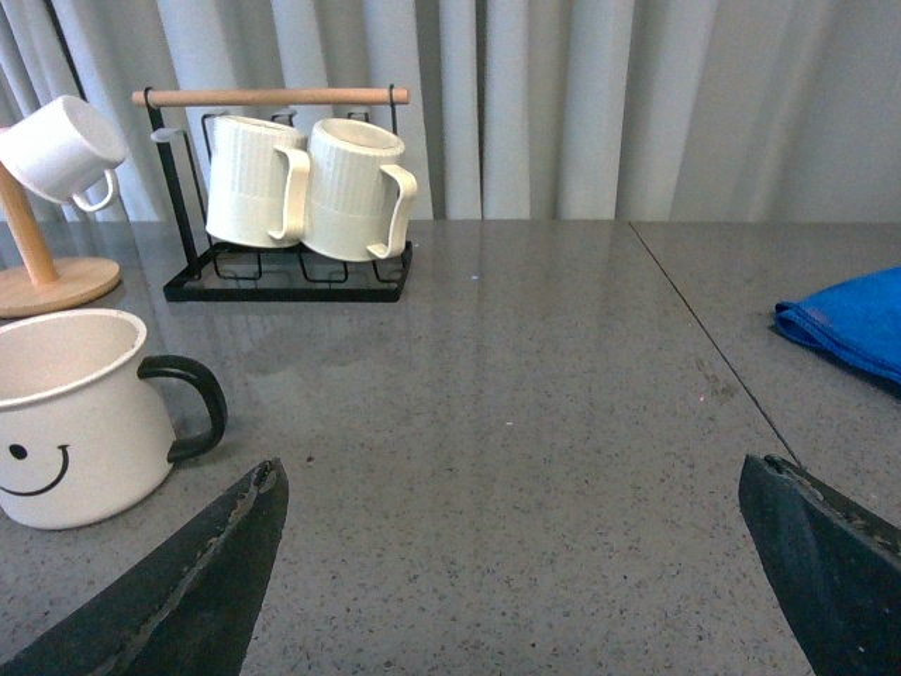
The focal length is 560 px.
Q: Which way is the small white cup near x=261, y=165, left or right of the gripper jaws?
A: Left, judging by the image.
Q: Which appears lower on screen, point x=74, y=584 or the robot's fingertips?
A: Point x=74, y=584 is lower in the photo.
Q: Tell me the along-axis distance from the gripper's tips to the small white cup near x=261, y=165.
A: Approximately 39.2 centimeters.
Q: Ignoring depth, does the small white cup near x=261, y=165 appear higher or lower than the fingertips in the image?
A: The small white cup near x=261, y=165 is higher in the image.
